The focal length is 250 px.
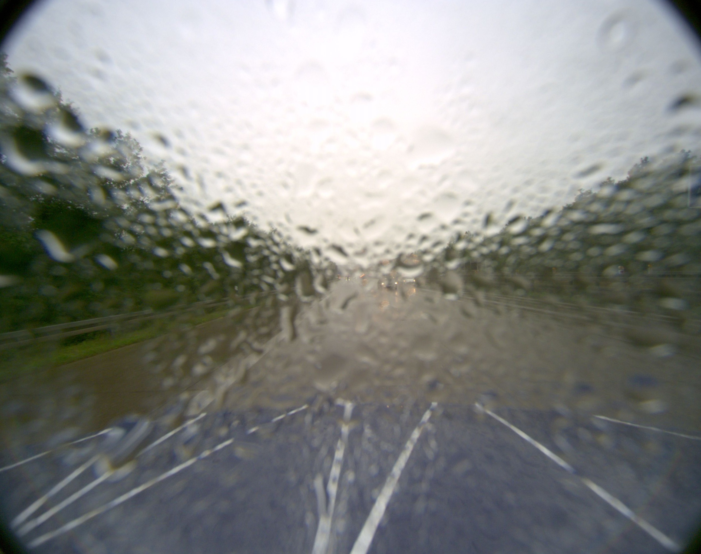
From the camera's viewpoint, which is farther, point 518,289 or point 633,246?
point 633,246

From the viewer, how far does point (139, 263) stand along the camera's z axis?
14.8m

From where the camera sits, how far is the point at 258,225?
31137 millimetres

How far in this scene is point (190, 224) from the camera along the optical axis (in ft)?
62.3

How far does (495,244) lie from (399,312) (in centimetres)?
6321

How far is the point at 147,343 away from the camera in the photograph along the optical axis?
6.75 meters

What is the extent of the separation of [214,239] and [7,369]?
14.5 metres

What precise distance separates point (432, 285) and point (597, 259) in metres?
25.8

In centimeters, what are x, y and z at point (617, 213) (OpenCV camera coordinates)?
(3896, -981, 3617)

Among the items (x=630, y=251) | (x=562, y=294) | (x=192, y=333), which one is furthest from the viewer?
(x=630, y=251)

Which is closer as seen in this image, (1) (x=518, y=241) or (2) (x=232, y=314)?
(2) (x=232, y=314)

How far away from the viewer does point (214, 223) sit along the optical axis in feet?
82.0

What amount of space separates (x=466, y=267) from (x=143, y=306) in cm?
7937

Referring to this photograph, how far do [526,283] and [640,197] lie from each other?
3326 cm

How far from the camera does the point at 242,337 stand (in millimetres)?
7247

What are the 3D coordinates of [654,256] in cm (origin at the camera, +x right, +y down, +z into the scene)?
(3521, -270, 2860)

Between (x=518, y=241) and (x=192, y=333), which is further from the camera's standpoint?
(x=518, y=241)

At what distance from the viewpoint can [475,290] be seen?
21078 mm

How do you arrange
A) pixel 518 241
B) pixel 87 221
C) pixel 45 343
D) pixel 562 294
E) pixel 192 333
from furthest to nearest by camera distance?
pixel 518 241 > pixel 562 294 > pixel 87 221 > pixel 192 333 > pixel 45 343

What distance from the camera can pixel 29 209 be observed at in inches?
317

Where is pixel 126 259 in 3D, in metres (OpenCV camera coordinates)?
(-13.28, -1.21, 14.48)

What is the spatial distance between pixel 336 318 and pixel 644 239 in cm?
4083

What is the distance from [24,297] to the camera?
7.89 meters
